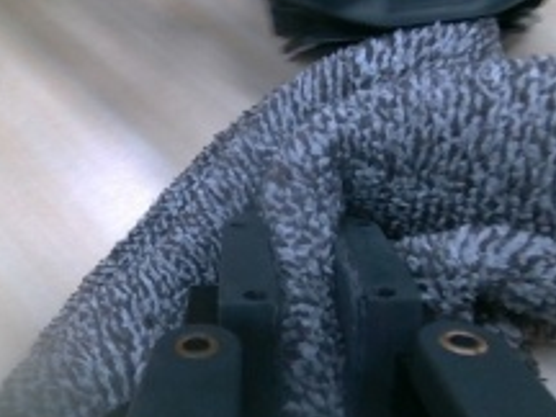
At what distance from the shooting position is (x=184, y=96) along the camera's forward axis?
0.146 meters

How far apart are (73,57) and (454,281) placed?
12.1 cm

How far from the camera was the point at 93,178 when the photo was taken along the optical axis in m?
0.139

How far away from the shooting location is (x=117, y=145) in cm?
14.2

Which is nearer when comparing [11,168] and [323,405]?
[323,405]

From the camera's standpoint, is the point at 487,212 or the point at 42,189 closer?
the point at 487,212

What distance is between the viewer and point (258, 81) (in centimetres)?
14.6

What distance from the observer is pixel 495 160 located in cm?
8.9

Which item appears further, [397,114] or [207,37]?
[207,37]

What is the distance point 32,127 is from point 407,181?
4.10 inches

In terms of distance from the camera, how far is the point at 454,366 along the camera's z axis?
0.208ft

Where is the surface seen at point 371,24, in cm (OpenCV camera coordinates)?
(1.8, -3.6, 11.2)

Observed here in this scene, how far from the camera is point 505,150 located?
3.46 inches

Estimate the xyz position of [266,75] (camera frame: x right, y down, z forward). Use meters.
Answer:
(-0.003, -0.034, 0.146)

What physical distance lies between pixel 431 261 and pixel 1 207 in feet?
0.352

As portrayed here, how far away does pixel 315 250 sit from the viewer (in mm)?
88

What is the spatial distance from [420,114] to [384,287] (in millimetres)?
31

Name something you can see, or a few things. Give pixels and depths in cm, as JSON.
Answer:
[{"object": "grey terry cloth", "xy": [498, 158], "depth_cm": 8.8}]
